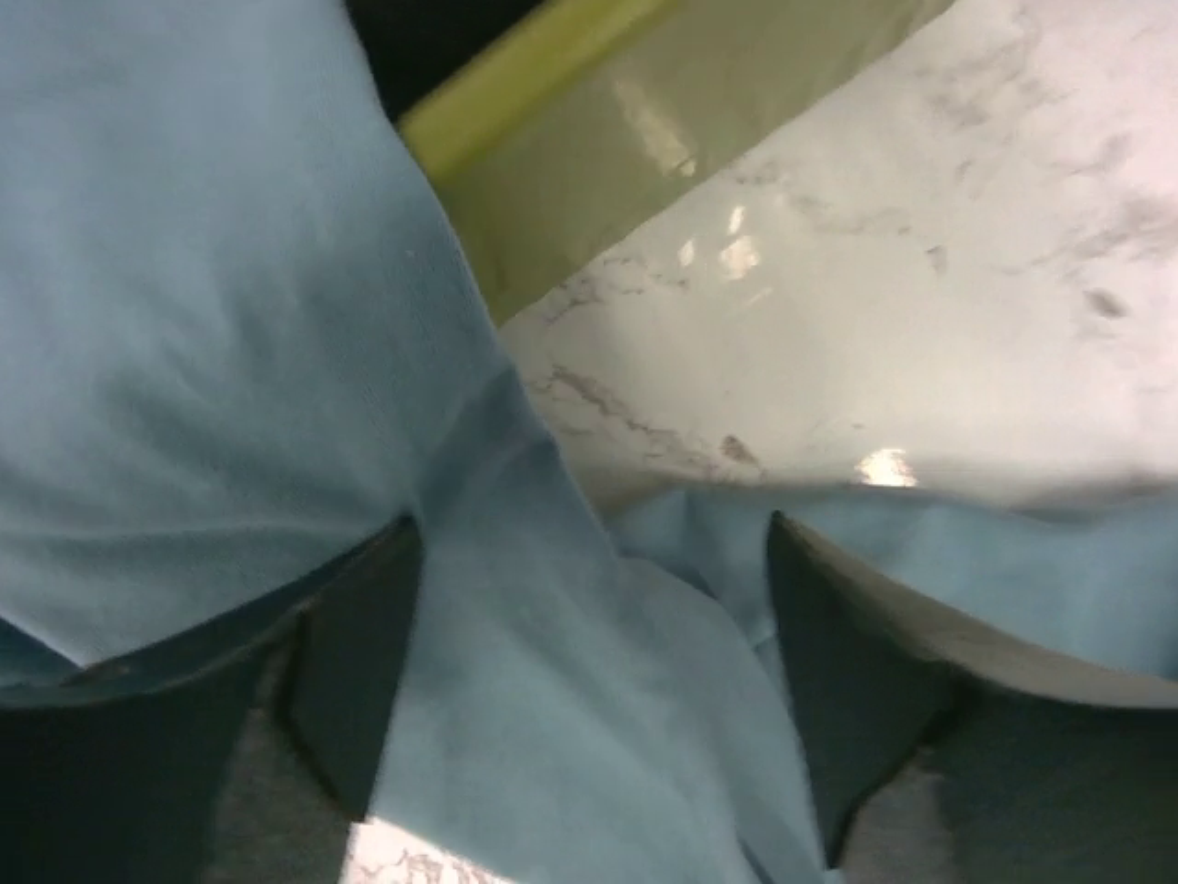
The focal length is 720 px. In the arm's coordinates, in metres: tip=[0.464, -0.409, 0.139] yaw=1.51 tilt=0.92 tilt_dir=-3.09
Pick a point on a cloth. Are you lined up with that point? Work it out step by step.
Cloth: at (254, 363)
Going straight down, the gripper lands at: (638, 508)
Gap right in the picture: about -0.047 m
Gap up in the picture: about 0.030 m
Picture right, in the arm's axes = (cos(yaw), sin(yaw)) = (cos(1.51), sin(1.51)) = (0.061, 0.998)
Picture up, in the arm's axes = (-sin(yaw), cos(yaw)) = (-0.998, 0.061)
Move = gap right * picture right + gap up * picture up = -0.047 * (0.061, 0.998) + 0.030 * (-0.998, 0.061) = (-0.033, -0.045) m
Target = tip + move = (0.464, -0.409) + (-0.033, -0.045) = (0.431, -0.454) m
Distance to move = sqrt((-0.033)^2 + (-0.045)^2) = 0.056 m
Lined up (within 0.02 m)? 0.056 >= 0.02, so no
